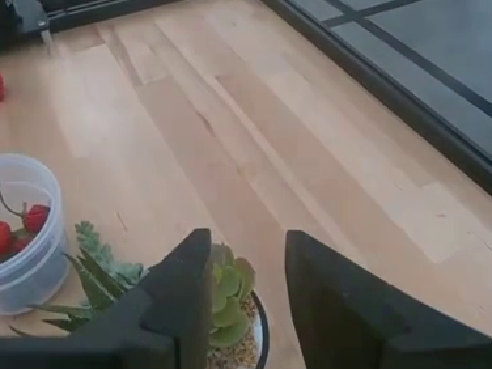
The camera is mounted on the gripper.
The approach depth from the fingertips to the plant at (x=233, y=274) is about 12.7cm.
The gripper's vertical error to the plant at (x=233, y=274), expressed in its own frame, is 8.6cm down.
